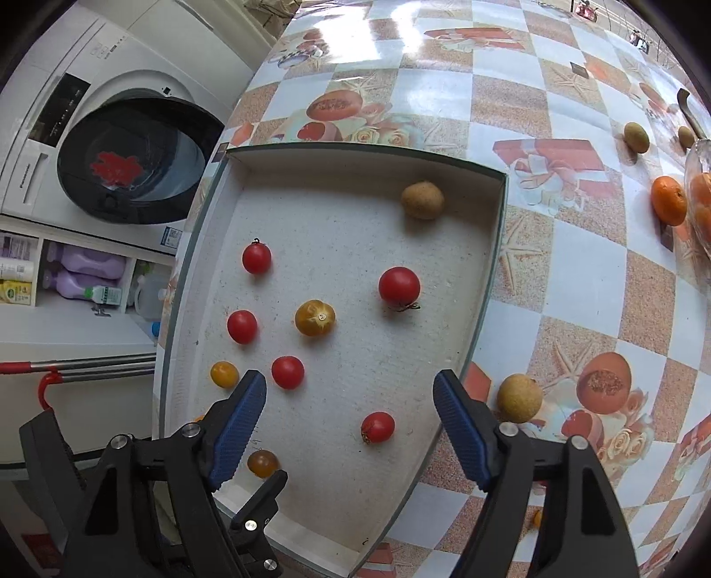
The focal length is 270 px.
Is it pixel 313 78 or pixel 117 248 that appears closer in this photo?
pixel 313 78

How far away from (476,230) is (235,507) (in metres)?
0.28

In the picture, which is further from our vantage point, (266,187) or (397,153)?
(266,187)

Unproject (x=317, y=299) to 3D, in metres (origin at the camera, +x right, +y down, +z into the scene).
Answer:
(-0.021, -0.003, 0.179)

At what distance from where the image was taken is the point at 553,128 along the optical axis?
13.0 cm

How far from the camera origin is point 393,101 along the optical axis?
17.5 cm

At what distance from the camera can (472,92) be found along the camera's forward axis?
152mm

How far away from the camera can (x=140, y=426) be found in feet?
1.66

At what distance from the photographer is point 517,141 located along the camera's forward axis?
0.463 ft

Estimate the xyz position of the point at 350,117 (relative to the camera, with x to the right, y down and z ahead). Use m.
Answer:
(0.002, -0.153, 0.186)

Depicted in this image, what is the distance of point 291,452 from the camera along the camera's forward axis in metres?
0.18

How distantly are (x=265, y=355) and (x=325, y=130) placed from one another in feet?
0.60

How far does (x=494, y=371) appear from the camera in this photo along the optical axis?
0.14 m

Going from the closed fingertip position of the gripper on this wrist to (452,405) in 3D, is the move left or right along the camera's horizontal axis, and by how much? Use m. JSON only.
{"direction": "right", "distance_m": 0.037}

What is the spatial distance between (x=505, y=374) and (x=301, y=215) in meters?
0.17

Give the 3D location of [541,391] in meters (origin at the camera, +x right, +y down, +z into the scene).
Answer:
(0.104, 0.047, 0.116)

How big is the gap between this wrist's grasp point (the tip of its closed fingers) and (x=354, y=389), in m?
0.04

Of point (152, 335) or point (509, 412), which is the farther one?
point (152, 335)

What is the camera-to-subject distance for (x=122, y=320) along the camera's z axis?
66.7cm

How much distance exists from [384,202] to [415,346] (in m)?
0.09

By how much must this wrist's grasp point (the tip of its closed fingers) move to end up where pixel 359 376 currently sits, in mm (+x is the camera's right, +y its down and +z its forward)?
(6, 9, 36)

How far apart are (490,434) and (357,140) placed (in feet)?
0.67

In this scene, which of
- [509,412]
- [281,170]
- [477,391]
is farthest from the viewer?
[281,170]

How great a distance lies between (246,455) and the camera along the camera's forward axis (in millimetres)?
190

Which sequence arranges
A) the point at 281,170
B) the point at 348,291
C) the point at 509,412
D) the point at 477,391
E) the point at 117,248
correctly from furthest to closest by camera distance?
the point at 117,248 → the point at 281,170 → the point at 348,291 → the point at 477,391 → the point at 509,412

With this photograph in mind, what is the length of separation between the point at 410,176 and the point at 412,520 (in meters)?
0.24

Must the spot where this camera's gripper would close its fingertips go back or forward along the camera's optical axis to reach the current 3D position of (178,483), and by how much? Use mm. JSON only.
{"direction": "back", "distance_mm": 81}
